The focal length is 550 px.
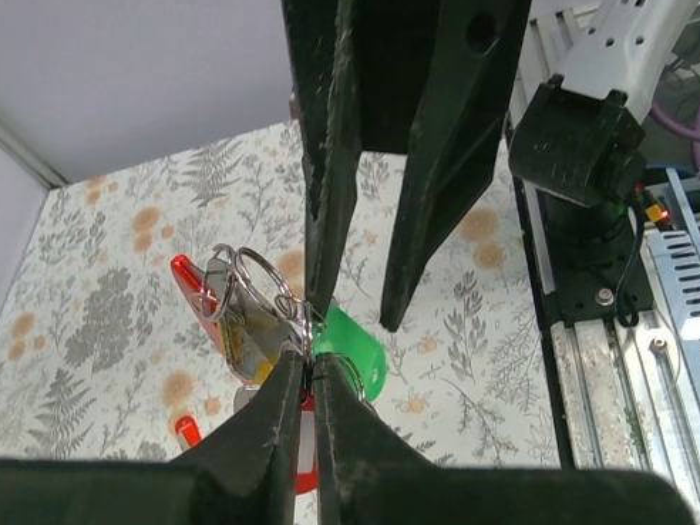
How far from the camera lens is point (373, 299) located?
1.819 feet

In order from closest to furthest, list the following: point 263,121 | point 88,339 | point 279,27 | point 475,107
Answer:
point 475,107 → point 88,339 → point 279,27 → point 263,121

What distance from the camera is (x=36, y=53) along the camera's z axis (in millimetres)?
738

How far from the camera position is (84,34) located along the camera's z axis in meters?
0.72

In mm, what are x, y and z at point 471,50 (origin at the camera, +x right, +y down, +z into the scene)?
(30, -52, 141)

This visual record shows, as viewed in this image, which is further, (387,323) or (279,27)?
(279,27)

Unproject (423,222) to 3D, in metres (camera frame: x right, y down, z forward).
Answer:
(0.020, -0.011, 0.157)

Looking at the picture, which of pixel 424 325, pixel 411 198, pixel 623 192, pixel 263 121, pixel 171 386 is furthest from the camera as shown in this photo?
pixel 263 121

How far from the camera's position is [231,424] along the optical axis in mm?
93

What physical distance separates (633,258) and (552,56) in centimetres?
32.0

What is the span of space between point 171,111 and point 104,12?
6.35 inches

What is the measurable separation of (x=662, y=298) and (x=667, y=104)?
8.41 inches

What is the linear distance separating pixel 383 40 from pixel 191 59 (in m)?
0.65

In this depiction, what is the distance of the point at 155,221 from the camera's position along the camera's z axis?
2.444 feet

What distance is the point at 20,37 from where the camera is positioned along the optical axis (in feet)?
2.36

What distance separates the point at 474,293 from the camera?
1.711ft

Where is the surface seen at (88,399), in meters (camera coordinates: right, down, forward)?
(-0.300, 0.157, 0.609)

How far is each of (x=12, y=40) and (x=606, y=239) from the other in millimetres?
762

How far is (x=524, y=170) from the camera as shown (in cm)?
43.4

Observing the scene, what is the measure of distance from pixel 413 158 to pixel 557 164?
0.973 ft

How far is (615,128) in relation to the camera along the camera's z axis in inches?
15.38

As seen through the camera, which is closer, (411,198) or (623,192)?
(411,198)

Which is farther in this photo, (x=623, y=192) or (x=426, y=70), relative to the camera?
(x=623, y=192)
